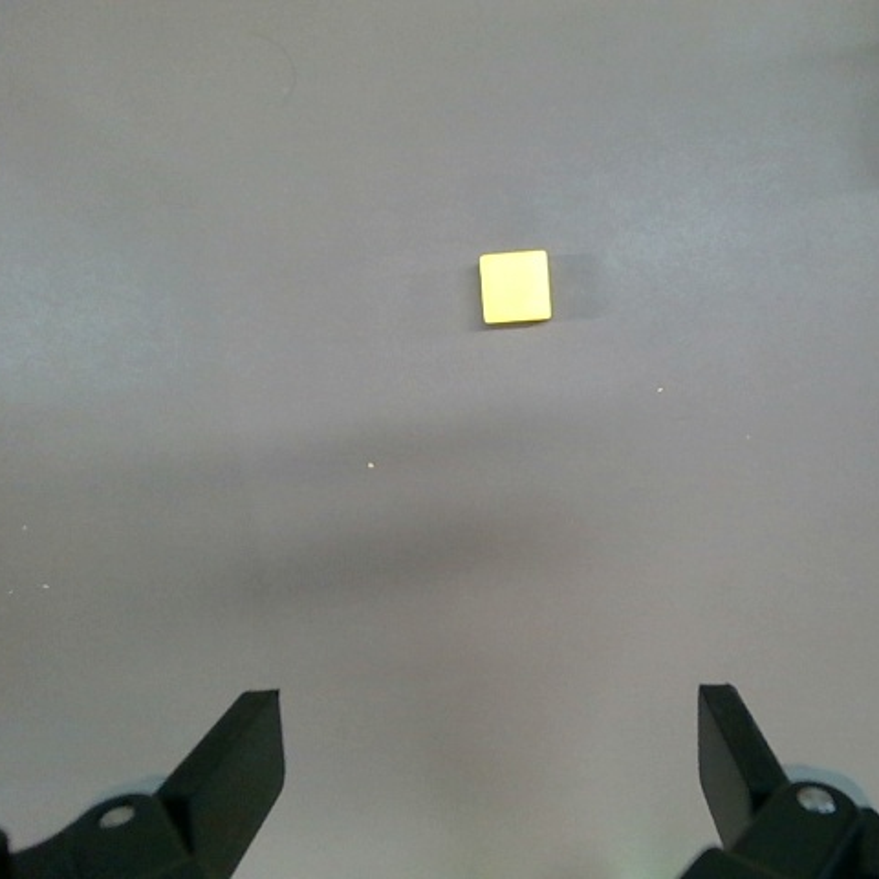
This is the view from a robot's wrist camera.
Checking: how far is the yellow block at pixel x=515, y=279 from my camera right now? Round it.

That's 52 centimeters.

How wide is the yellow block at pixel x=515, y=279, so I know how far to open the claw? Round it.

Maybe 5 centimeters.

